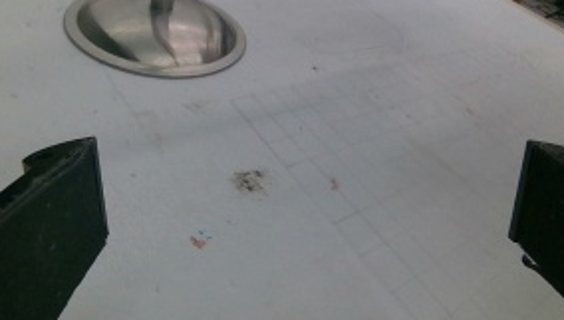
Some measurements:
Depth estimate for the spot at (x=445, y=154), please.
[A] 23 centimeters
[B] 34 centimeters
[B]
From this vantage point, how far off is the spot at (x=501, y=118)?
[A] 22 centimeters
[B] 134 centimeters
[C] 73 centimeters
[D] 40 centimeters
[D]
What depth does the camera see the spot at (x=475, y=34) at?
[A] 14 centimeters
[B] 55 centimeters
[C] 7 centimeters
[D] 28 centimeters
[B]
which is nearer, the spot at (x=551, y=34) or the spot at (x=88, y=56)
[A] the spot at (x=88, y=56)
[B] the spot at (x=551, y=34)
[A]
Which object has the greater depth, the spot at (x=511, y=32) or the spot at (x=461, y=72)?
[A] the spot at (x=461, y=72)
[B] the spot at (x=511, y=32)
[B]
how far between the spot at (x=551, y=34) and the spot at (x=461, y=72)
[A] 29 centimeters
[B] 68 centimeters
[C] 19 centimeters
[D] 44 centimeters
[A]
Checking: how far is the spot at (x=445, y=154) from the spot at (x=511, y=32)?
[A] 18 centimeters
[B] 36 centimeters
[C] 73 centimeters
[B]
